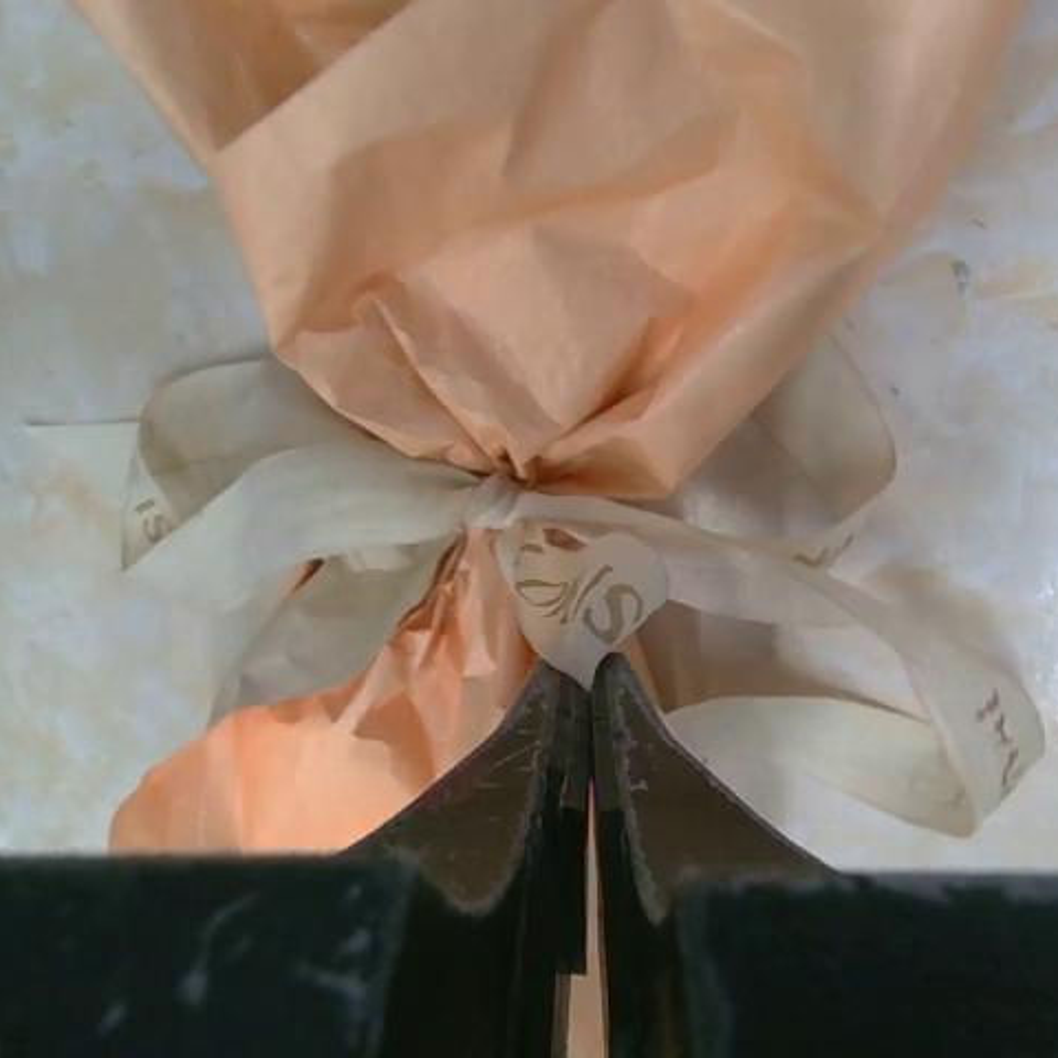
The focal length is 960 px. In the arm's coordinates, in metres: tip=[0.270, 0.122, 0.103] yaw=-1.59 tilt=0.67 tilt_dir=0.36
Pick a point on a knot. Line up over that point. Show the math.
Knot: at (492, 501)
Going straight down, the gripper lands at: (698, 528)
Error right in the picture: about -0.032 m
Error up in the picture: about 0.016 m
Picture right, in the arm's axes = (cos(yaw), sin(yaw)) = (cos(-1.59), sin(-1.59)) = (-0.019, -1.000)
Picture up, in the arm's axes = (-sin(yaw), cos(yaw)) = (1.000, -0.019)
Move = error right * picture right + error up * picture up = -0.032 * (-0.019, -1.000) + 0.016 * (1.000, -0.019) = (0.017, 0.032) m
Goal = tip + move = (0.270, 0.122) + (0.017, 0.032) = (0.287, 0.154) m
Distance to move = sqrt(0.017^2 + 0.032^2) = 0.036 m
Lined up to begin with (within 0.02 m)? 0.036 >= 0.02, so no
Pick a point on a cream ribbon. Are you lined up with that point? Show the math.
Cream ribbon: at (265, 490)
Going straight down, the gripper lands at: (698, 528)
Error right in the picture: about -0.081 m
Error up in the picture: about 0.016 m
Picture right, in the arm's axes = (cos(yaw), sin(yaw)) = (cos(-1.59), sin(-1.59)) = (-0.019, -1.000)
Picture up, in the arm's axes = (-sin(yaw), cos(yaw)) = (1.000, -0.019)
Move = error right * picture right + error up * picture up = -0.081 * (-0.019, -1.000) + 0.016 * (1.000, -0.019) = (0.018, 0.081) m
Goal = tip + move = (0.270, 0.122) + (0.018, 0.081) = (0.288, 0.203) m
Distance to move = sqrt(0.018^2 + 0.081^2) = 0.083 m
Lined up (within 0.02 m)? 0.083 >= 0.02, so no
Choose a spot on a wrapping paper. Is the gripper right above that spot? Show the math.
Wrapping paper: at (576, 197)
Going straight down, the gripper lands at: (698, 528)
Error right in the picture: about -0.010 m
Error up in the picture: about 0.073 m
Picture right, in the arm's axes = (cos(yaw), sin(yaw)) = (cos(-1.59), sin(-1.59)) = (-0.019, -1.000)
Picture up, in the arm's axes = (-sin(yaw), cos(yaw)) = (1.000, -0.019)
Move = error right * picture right + error up * picture up = -0.010 * (-0.019, -1.000) + 0.073 * (1.000, -0.019) = (0.073, 0.009) m
Goal = tip + move = (0.270, 0.122) + (0.073, 0.009) = (0.343, 0.131) m
Distance to move = sqrt(0.073^2 + 0.009^2) = 0.074 m
Lined up (within 0.02 m)? 0.074 >= 0.02, so no
